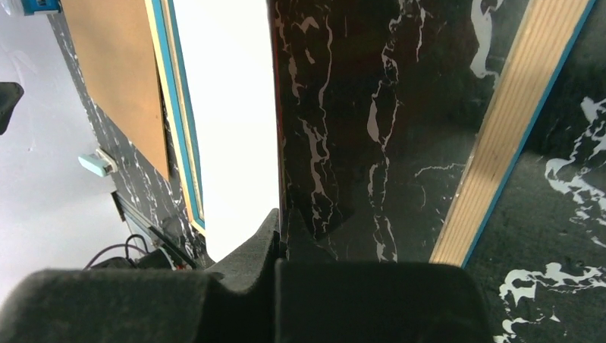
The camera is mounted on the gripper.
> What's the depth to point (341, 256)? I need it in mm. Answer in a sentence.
Point (341, 256) lies at roughly 286 millimetres from the camera.
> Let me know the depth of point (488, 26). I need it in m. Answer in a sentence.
Point (488, 26) lies at roughly 0.145 metres from the camera.
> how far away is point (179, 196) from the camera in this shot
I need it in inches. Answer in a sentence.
From where the picture was taken, point (179, 196) is about 20.4 inches away.
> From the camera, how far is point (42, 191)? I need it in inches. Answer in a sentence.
In this image, the depth of point (42, 191) is roughly 29.3 inches.
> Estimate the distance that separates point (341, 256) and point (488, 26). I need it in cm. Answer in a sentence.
In the real scene, point (341, 256) and point (488, 26) are separated by 20.3 centimetres, point to point.
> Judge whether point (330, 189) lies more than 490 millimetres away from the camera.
No.
